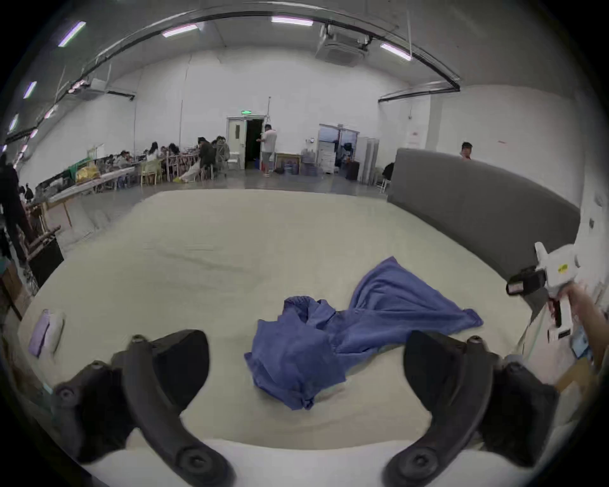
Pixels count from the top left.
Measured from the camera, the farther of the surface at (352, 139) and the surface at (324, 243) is the surface at (352, 139).
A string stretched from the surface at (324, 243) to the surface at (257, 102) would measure 279.2 inches.
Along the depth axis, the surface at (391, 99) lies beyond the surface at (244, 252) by 171.8 inches.
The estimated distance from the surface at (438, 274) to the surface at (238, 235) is 29.3 inches.
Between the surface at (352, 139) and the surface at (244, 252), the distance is 314.0 inches.
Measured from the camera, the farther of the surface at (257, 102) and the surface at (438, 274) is the surface at (257, 102).
